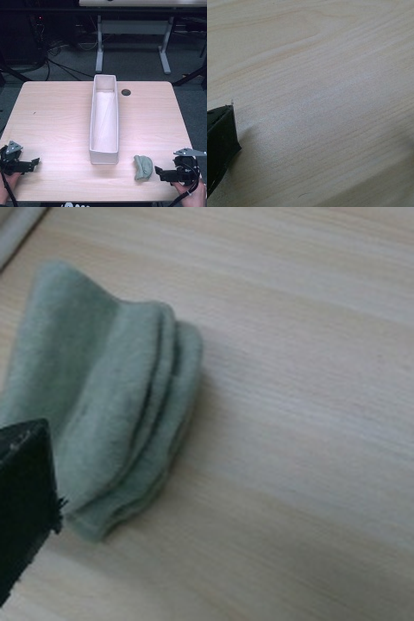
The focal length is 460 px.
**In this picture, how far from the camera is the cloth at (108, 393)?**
14.5 centimetres

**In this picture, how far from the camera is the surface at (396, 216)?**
19.1 centimetres

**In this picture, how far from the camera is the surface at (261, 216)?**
20.4 centimetres

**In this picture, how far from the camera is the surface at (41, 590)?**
15.7 centimetres

